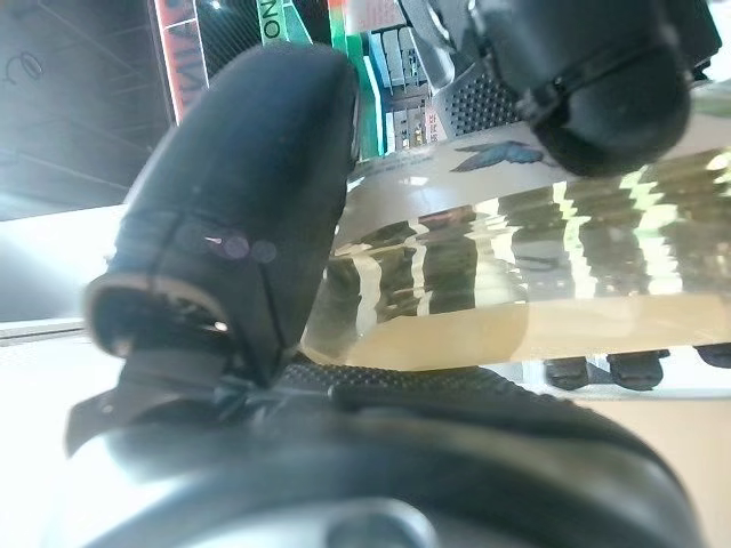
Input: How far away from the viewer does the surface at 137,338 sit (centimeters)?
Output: 5.7 cm
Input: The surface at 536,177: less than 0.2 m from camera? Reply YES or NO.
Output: YES
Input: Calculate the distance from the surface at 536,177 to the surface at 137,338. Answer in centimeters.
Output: 9.3 cm
